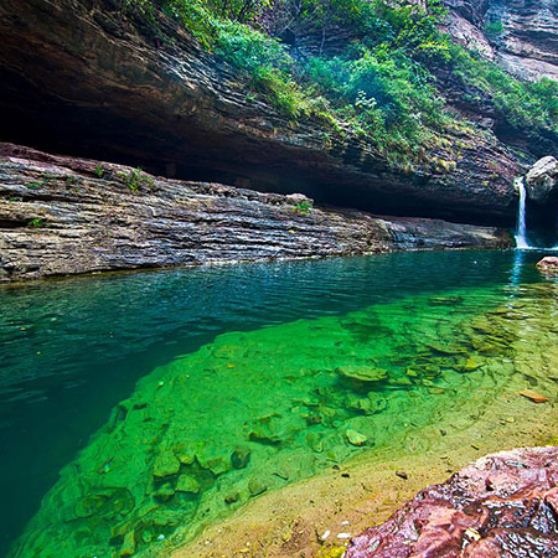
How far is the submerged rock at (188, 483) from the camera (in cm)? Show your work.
Opposite edges: (175, 485), (199, 485)
True size ≈ 14.2 cm
Size in pixels = 199 - 175 = 24 px
Focal length ≈ 300 px
Depth = focal length × true size / size in pixels = 300 × 14.2 / 24 = 177.5 cm
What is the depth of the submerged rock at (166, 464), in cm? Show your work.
Opposite edges: (152, 465), (180, 465)
True size ≈ 17.8 cm
Size in pixels = 180 - 152 = 28 px
Depth = focal length × true size / size in pixels = 300 × 17.8 / 28 = 190.7 cm
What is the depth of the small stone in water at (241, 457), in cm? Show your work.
Opposite edges: (240, 447), (240, 469)
True size ≈ 14.9 cm
Size in pixels = 469 - 447 = 22 px
Depth = focal length × true size / size in pixels = 300 × 14.9 / 22 = 203.2 cm
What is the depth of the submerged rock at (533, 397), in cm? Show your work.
Opposite edges: (521, 390), (545, 402)
True size ≈ 23.2 cm
Size in pixels = √((545 - 521)² + (402 - 390)²) = 27 px
Depth = focal length × true size / size in pixels = 300 × 23.2 / 27 = 257.8 cm
